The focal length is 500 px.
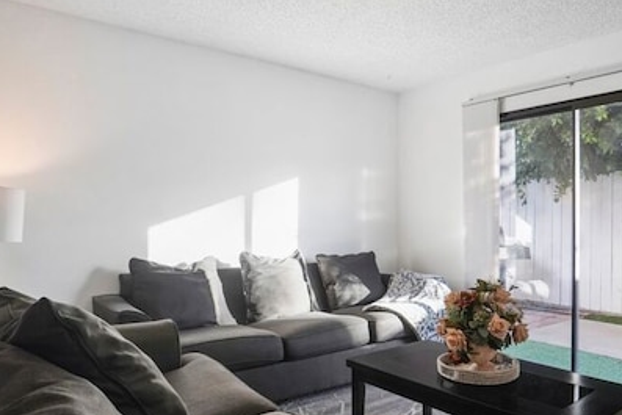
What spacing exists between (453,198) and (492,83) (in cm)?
106

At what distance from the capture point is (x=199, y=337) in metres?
2.99

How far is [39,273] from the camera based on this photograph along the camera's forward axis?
11.1 feet

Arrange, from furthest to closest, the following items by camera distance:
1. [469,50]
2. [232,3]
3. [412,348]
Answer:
[469,50], [232,3], [412,348]

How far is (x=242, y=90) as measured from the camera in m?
4.18

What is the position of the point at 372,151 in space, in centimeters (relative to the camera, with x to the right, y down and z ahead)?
(62, -56, 491)

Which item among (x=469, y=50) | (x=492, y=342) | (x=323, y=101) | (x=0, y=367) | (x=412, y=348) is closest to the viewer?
(x=0, y=367)

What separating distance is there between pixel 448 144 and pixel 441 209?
605mm

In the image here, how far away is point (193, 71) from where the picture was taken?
3.97 metres

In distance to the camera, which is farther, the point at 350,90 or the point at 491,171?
the point at 350,90

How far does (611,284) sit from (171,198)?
3.27 metres

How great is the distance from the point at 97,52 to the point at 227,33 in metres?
0.86

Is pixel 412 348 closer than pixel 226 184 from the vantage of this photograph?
Yes

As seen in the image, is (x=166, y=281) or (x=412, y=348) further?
(x=166, y=281)

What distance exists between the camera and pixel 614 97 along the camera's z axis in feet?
10.6

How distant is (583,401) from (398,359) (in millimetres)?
889

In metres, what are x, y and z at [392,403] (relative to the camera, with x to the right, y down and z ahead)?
(0.52, 1.22, 3.04)

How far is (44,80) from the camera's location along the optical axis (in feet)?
11.3

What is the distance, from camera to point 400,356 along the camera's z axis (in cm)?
247

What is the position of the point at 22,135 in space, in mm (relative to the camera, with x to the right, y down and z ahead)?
(-1730, -437, 3379)

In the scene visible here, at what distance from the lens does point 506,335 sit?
199cm

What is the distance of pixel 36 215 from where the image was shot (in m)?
3.40

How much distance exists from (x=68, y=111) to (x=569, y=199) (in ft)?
11.7
